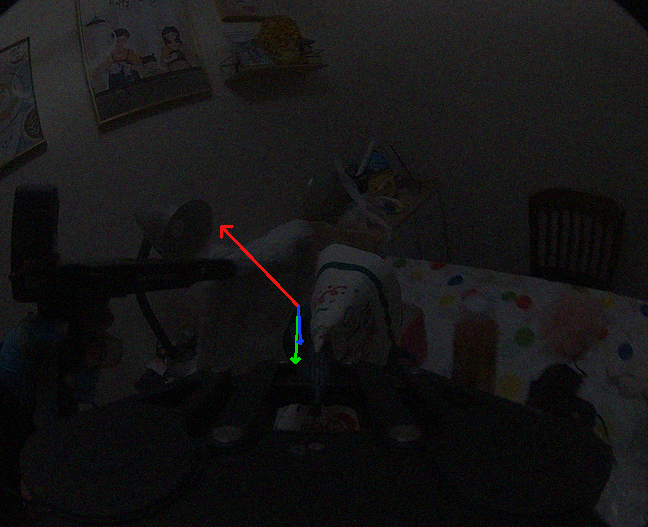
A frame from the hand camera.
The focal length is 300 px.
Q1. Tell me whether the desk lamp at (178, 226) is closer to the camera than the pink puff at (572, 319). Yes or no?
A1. no

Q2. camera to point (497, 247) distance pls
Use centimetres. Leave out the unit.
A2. 120.9

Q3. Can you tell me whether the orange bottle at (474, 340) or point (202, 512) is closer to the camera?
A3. point (202, 512)

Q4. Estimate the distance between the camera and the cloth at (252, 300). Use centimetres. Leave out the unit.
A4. 28.1

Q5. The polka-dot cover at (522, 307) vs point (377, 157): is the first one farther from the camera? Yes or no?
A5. no

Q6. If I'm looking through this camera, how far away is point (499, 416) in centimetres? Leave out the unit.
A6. 6.0

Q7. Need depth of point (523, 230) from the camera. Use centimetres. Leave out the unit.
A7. 108.1

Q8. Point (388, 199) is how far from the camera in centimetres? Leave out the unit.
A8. 108.7

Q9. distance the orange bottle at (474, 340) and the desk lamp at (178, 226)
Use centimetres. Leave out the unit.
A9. 53.8

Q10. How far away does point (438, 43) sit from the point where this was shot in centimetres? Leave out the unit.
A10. 87.7

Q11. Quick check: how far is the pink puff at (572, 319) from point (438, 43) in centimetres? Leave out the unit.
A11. 113.0

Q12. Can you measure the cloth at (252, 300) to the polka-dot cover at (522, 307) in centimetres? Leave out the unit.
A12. 53.5

